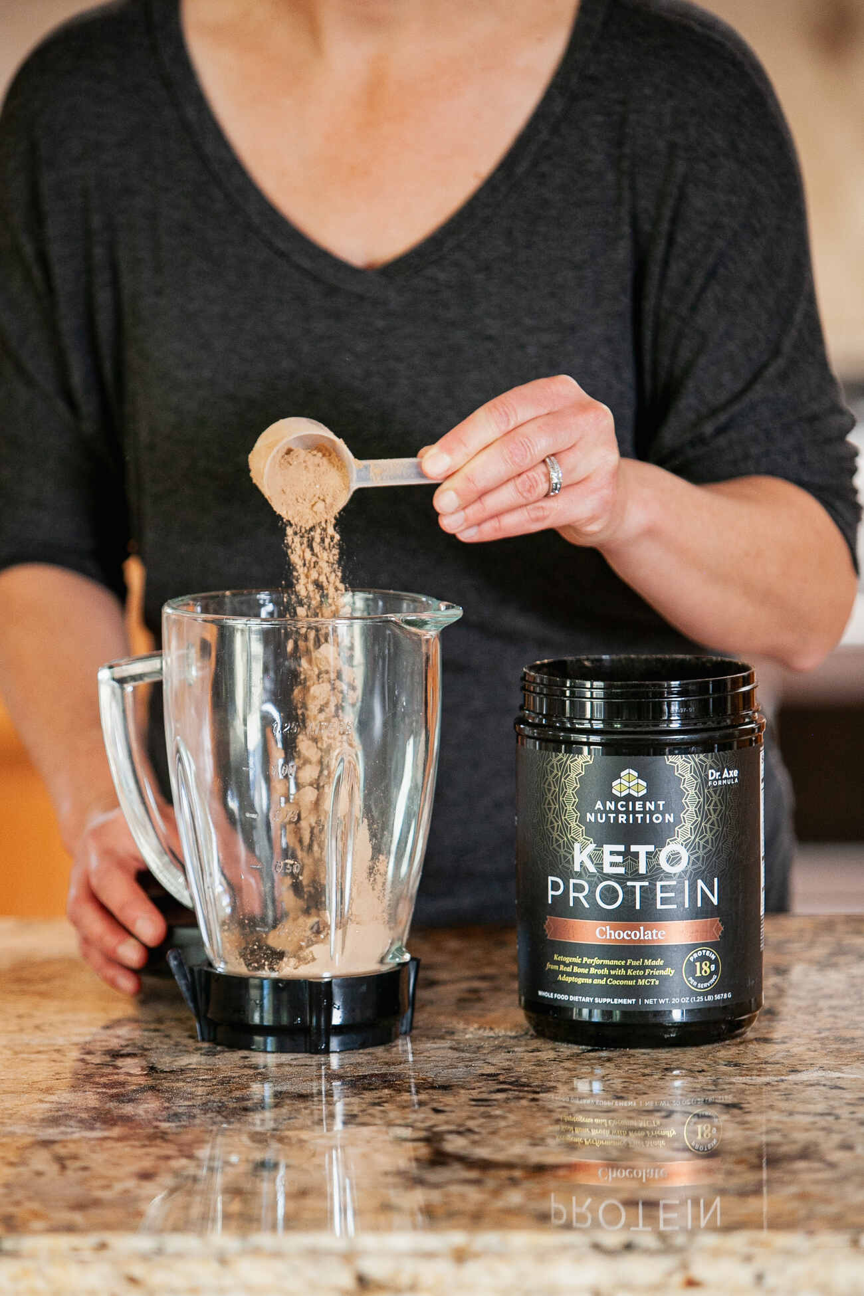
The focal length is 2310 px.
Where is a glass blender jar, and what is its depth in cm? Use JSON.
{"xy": [289, 803], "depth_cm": 108.0}
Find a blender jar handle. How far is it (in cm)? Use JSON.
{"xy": [137, 766], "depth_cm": 112.4}
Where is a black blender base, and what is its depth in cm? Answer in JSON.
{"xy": [298, 1009], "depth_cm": 106.6}
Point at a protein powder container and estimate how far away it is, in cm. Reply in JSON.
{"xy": [640, 851], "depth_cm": 102.4}
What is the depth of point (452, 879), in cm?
148.8
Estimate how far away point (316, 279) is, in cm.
144.5
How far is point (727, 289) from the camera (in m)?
1.412
